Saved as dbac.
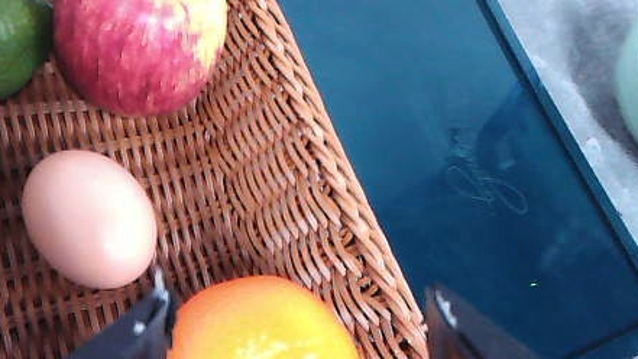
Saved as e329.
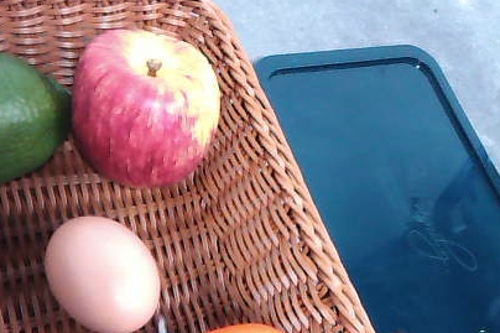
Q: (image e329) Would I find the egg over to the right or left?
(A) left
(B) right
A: A
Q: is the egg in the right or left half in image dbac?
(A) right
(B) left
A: B
